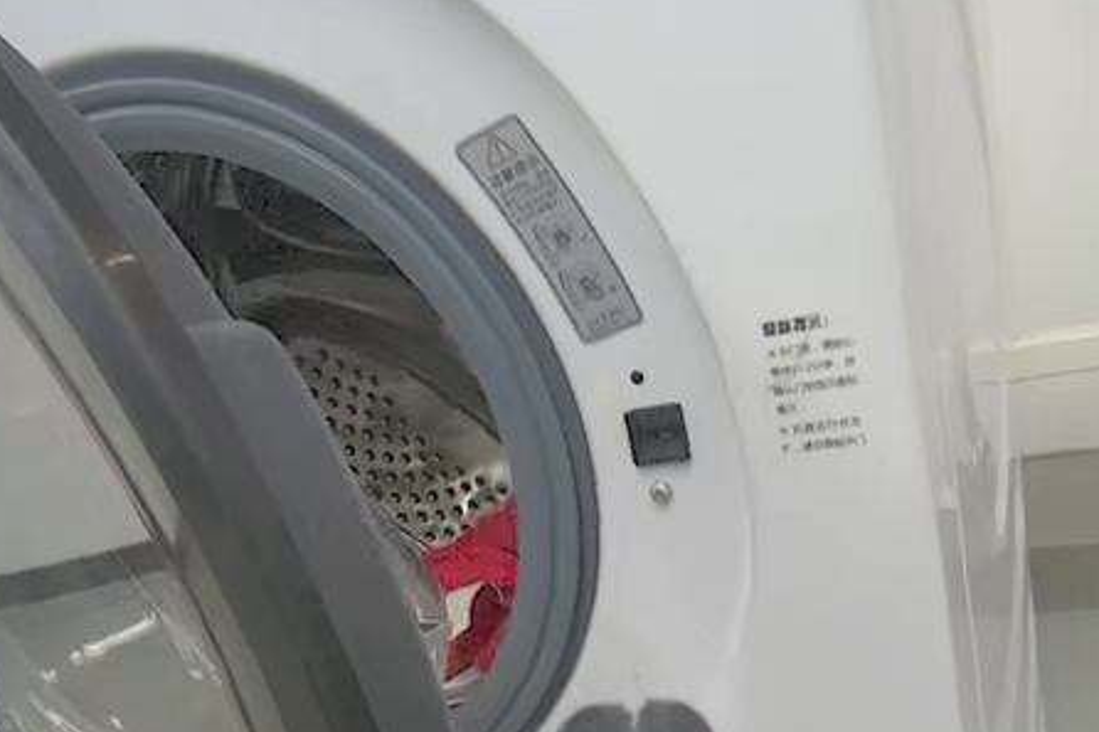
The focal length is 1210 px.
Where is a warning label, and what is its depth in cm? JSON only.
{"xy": [513, 171], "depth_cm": 39.0}
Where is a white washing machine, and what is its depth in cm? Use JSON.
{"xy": [634, 203], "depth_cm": 37.9}
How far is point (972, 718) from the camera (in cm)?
41.8
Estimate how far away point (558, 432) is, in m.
0.425
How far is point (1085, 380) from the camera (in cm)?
109.4
